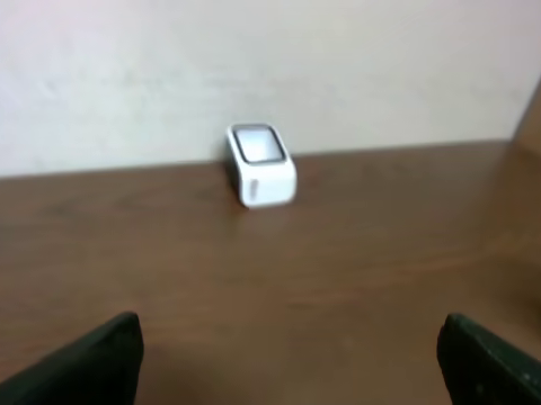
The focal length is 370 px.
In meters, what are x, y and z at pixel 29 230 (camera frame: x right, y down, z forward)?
(-0.298, 0.034, 0.466)

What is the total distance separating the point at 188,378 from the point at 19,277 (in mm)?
223

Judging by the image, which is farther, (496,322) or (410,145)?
(410,145)

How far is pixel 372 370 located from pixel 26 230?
43.9 cm

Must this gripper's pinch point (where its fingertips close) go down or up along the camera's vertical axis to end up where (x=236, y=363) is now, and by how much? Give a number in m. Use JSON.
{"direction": "down", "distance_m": 0.122}

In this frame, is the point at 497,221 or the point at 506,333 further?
the point at 497,221

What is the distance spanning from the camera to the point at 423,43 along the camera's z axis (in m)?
0.676

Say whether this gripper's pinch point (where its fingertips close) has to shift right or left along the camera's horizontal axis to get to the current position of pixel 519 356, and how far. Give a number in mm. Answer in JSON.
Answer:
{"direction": "right", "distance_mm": 43}

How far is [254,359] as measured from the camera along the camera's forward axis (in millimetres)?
358

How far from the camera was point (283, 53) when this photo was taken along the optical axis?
593 mm

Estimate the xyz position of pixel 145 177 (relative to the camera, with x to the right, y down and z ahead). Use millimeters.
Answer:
(-197, -40, 591)

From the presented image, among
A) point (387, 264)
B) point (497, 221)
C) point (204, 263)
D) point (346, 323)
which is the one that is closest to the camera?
point (346, 323)

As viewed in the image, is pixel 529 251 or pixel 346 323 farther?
pixel 529 251

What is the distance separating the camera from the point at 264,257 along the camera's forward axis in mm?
476

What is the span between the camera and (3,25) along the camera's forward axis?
0.458 metres

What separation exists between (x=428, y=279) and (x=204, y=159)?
1.361 ft

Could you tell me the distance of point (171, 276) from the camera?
0.432m

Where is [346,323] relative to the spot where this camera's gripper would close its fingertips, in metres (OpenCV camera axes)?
(0.082, 0.102, 0.310)

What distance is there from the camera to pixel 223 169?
642 mm

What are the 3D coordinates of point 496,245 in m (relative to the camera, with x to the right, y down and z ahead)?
(0.358, 0.069, 0.560)

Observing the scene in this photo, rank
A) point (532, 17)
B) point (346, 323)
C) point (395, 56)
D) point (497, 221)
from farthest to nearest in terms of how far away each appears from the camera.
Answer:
point (532, 17), point (395, 56), point (497, 221), point (346, 323)

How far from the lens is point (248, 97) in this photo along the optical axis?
61.6 centimetres

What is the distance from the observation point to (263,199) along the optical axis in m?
0.559

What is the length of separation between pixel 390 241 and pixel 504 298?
16.4 centimetres

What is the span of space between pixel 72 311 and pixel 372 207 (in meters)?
0.446

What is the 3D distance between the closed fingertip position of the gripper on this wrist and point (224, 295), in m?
0.336

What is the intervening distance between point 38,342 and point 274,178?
0.340 m
